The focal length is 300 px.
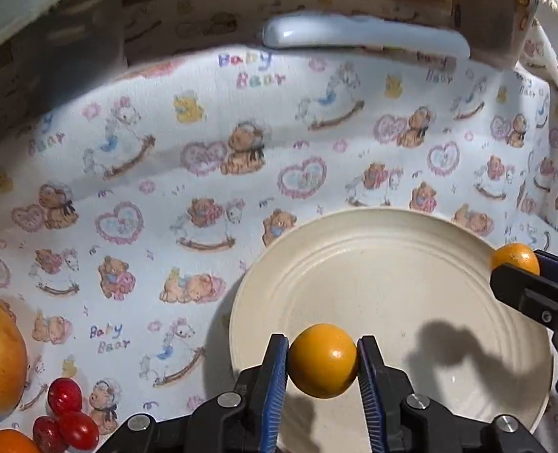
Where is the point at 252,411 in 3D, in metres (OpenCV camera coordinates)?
(-0.008, 0.047, 0.067)

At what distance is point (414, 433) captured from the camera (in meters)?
0.056

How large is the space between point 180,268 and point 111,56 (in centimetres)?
15.9

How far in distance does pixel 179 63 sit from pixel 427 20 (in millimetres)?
277

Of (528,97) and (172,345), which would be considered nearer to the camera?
(172,345)

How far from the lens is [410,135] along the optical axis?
214 millimetres

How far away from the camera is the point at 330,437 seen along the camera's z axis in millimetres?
118

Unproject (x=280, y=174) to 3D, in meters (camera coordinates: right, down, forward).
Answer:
(0.001, -0.036, 0.205)

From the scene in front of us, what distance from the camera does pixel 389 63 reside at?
16.9 centimetres

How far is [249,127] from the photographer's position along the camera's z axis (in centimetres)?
17.5

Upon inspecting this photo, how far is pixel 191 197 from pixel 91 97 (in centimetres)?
9.5

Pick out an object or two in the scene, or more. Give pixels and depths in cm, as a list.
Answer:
- plate [384, 276]: 19.5 cm
- white cloth [331, 144]: 20.1 cm
- small orange [323, 366]: 9.4 cm

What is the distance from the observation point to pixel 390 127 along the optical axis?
204mm

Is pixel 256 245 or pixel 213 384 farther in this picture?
pixel 256 245

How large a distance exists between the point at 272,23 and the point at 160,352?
0.693 feet

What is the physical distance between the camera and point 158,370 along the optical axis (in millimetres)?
161

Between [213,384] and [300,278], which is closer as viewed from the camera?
[213,384]

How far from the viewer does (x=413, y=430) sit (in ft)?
0.188
